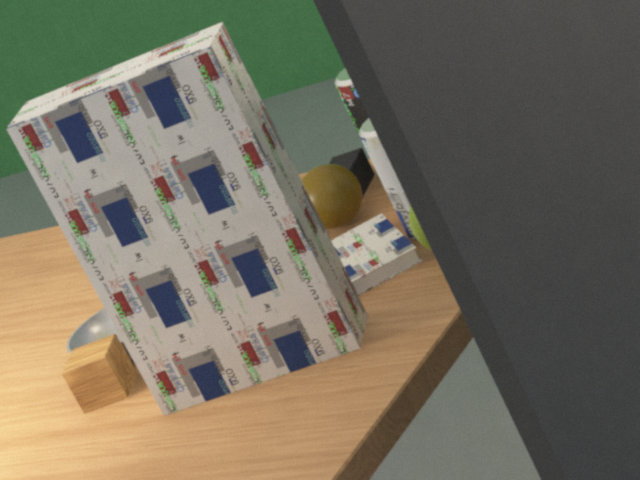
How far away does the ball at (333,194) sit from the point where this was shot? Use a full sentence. The distance between the lens and the ball at (333,194) is 1.99 m.
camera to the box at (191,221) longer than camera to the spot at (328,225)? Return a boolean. False
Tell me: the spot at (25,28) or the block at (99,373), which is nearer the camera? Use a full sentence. Between the spot at (25,28) and the block at (99,373), the one more in the foreground is the block at (99,373).
